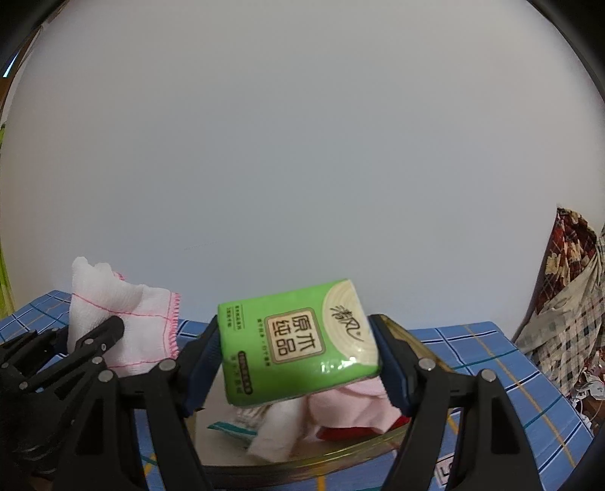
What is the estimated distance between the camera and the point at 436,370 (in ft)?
0.22

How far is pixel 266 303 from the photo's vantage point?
0.10m

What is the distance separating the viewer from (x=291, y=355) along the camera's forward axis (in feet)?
0.28

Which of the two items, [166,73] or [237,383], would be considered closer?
[237,383]

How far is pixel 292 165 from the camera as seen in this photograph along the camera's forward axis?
0.29 metres

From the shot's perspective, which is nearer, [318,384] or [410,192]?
[318,384]

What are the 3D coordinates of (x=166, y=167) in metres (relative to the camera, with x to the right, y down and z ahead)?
(-0.193, -0.127, 0.294)

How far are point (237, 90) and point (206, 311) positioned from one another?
0.35 meters

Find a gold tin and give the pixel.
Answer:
[340, 451]

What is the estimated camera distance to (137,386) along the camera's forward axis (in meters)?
0.06

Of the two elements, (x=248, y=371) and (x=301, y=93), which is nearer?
(x=248, y=371)

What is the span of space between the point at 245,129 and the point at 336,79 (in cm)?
14.7

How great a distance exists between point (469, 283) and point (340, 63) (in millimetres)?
430

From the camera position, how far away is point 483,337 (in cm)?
31.8

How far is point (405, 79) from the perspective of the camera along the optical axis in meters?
0.24

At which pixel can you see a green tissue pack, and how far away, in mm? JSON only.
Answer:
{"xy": [299, 340], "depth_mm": 90}

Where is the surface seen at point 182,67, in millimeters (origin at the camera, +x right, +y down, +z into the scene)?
(-178, -293, 247)

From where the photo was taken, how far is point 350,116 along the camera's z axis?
27.1cm

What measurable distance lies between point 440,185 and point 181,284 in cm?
43.7
